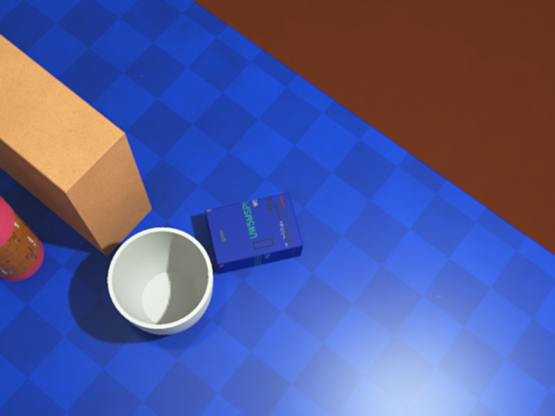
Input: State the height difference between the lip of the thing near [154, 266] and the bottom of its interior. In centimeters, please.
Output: 8.0
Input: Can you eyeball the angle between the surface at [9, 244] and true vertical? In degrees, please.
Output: 0
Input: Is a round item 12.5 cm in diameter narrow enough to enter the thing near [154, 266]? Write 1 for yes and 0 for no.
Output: 0
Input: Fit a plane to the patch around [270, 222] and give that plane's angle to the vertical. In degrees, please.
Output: 90
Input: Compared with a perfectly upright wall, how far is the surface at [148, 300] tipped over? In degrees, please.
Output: 90
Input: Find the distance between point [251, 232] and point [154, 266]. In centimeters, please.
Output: 9.1
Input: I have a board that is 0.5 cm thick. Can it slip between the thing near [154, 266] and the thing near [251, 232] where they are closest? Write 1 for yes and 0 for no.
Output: 1
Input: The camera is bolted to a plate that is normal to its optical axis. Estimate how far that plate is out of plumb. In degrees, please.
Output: 70
